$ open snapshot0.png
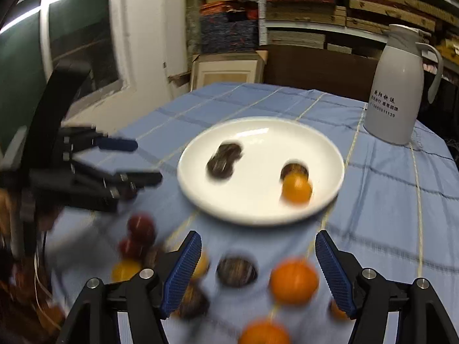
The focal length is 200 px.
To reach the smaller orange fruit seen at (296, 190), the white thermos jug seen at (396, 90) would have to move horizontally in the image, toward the left.
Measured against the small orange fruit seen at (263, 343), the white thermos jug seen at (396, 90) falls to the right in the image.
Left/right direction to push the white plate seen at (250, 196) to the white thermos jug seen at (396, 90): right.
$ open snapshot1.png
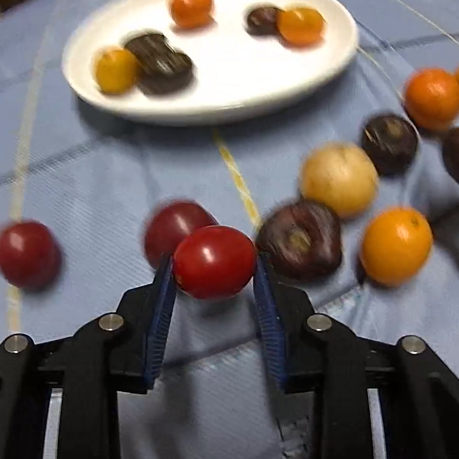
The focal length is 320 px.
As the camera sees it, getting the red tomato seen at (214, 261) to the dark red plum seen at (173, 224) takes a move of 1.8 centimetres left, 0.8 centimetres up and 3.2 centimetres forward.
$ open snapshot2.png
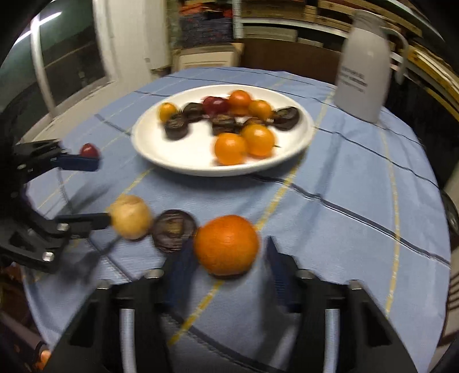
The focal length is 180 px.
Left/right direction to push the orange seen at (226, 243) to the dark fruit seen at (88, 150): left.
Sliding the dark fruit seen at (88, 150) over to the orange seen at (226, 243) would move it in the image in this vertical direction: down.
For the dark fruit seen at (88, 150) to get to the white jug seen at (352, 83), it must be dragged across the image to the right.
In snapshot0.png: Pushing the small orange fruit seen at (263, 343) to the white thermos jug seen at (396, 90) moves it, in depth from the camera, farther
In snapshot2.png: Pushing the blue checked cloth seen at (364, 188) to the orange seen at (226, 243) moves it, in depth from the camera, closer
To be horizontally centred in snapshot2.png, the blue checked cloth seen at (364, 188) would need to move left.
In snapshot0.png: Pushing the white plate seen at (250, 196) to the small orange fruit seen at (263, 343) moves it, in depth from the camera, closer
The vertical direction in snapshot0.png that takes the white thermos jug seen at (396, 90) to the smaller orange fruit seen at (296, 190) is down.
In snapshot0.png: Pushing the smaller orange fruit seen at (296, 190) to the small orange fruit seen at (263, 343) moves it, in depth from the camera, closer
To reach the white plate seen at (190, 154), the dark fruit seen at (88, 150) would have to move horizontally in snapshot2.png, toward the right.
